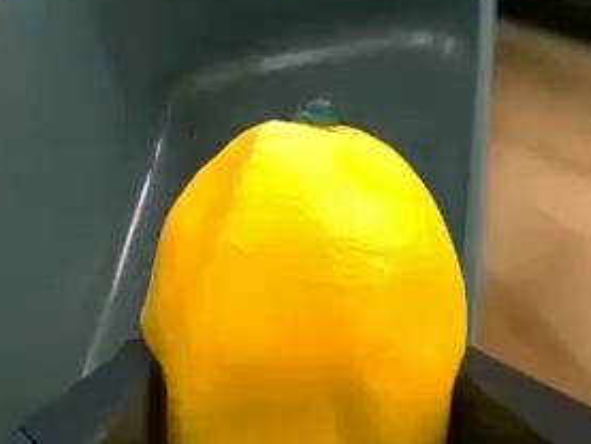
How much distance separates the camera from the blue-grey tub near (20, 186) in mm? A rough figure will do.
Roughly 204 millimetres
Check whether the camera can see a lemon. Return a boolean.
True
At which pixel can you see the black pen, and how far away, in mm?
I can't spot any black pen.
